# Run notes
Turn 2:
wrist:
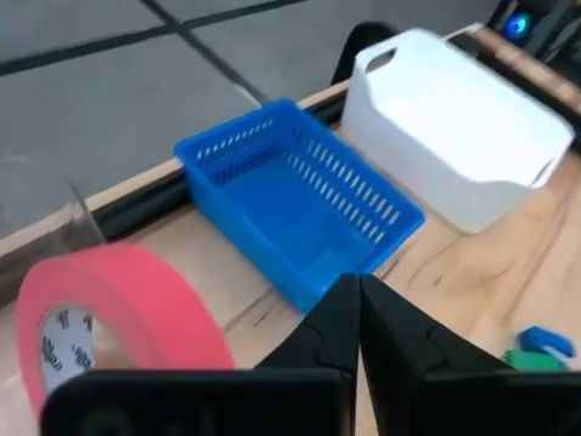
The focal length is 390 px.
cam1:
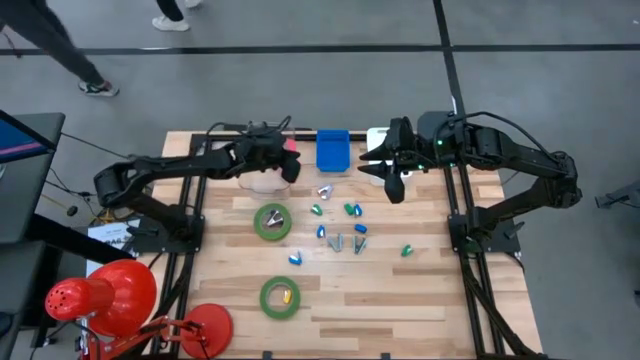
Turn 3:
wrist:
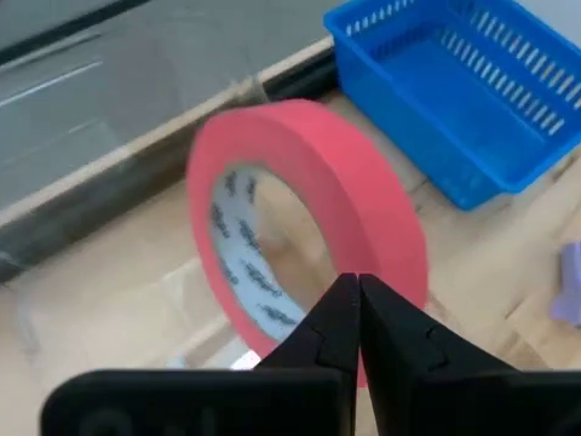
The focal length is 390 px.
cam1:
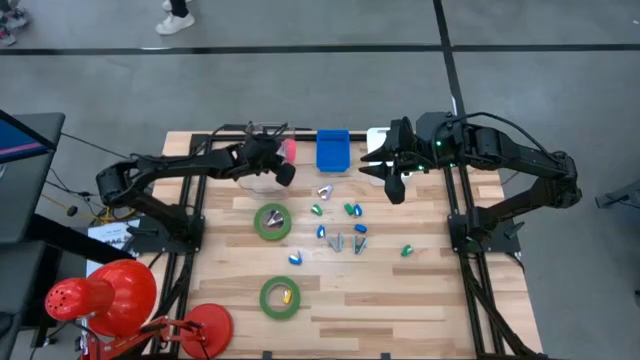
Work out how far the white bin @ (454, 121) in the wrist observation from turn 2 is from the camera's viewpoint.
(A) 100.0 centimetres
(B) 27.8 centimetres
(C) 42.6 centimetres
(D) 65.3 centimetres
(C)
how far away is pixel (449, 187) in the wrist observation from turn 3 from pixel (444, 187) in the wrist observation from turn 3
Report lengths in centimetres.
0.5 centimetres
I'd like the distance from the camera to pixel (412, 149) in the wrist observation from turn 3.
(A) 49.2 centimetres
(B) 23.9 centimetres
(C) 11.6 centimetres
(B)
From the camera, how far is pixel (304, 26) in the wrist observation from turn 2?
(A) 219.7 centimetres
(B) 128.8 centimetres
(A)
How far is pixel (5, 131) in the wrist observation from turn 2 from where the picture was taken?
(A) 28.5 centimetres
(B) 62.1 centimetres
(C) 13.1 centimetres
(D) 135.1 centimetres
(D)
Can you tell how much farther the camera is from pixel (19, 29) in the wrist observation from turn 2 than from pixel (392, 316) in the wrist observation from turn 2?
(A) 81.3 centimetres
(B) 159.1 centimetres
(B)
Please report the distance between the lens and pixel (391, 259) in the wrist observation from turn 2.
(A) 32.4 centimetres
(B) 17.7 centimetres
(A)
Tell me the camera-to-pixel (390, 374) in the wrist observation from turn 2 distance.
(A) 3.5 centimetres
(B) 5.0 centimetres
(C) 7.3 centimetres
(C)
